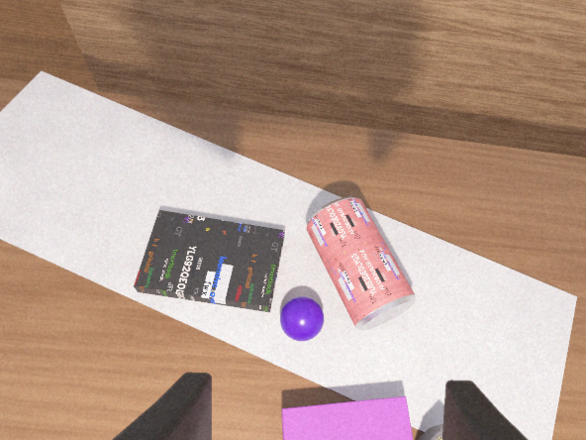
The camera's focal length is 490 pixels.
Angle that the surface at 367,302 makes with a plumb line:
52 deg
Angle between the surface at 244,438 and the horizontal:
0 deg
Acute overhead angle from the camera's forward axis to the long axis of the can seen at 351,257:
28 deg
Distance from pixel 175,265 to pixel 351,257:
7 inches
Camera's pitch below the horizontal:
62 deg
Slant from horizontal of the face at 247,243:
0 deg
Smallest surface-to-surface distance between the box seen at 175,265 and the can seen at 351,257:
1 inch
